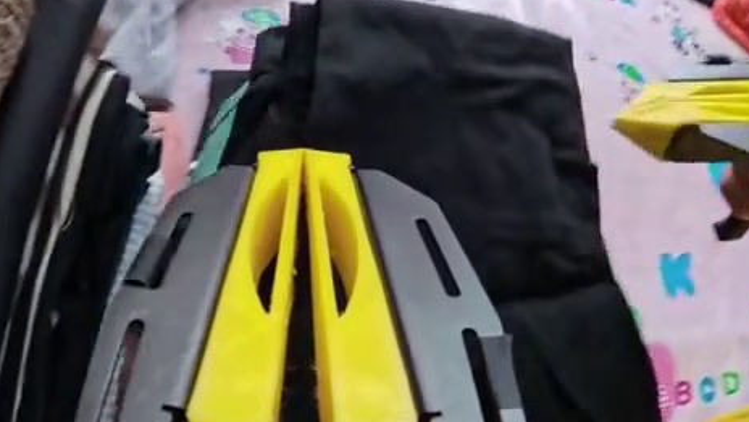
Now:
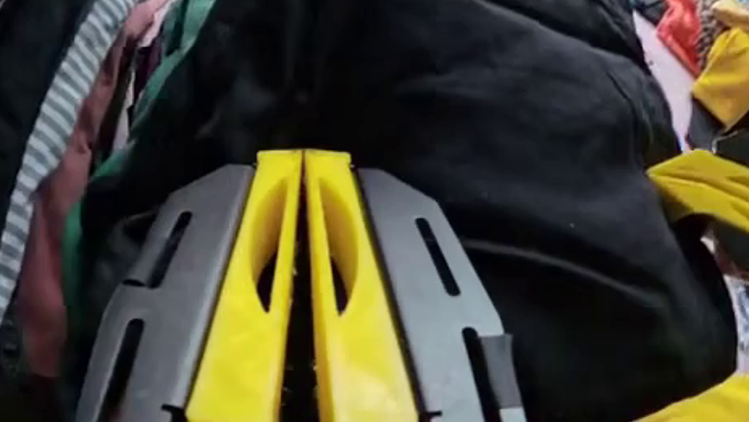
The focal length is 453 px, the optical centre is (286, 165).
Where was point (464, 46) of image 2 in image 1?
hidden
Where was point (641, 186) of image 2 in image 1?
moved
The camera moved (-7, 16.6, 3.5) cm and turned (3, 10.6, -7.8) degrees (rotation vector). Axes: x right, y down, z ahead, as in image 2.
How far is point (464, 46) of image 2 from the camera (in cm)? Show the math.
Same point in image 1: hidden, so can't triangulate
Depth by eye ≈ 19.6 cm
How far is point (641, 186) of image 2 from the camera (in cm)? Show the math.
Same point in image 1: it moved, so can't triangulate
Depth by eye ≈ 18.5 cm
